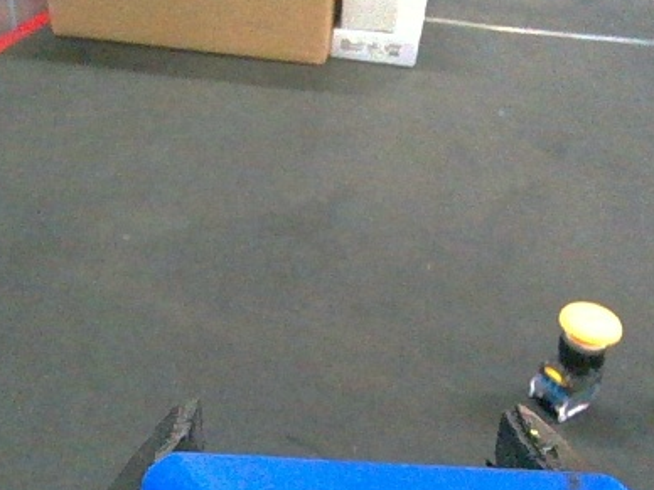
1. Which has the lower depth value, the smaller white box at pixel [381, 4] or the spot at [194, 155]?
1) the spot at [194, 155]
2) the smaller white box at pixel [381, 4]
1
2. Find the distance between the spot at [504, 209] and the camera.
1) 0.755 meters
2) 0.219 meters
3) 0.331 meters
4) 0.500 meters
1
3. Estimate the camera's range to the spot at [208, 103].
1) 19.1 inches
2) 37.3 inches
2
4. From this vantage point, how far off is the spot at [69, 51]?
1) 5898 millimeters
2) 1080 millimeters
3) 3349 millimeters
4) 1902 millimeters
2
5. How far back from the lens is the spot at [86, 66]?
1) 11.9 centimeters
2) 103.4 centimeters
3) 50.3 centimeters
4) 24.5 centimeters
2
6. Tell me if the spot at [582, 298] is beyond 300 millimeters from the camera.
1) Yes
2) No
1
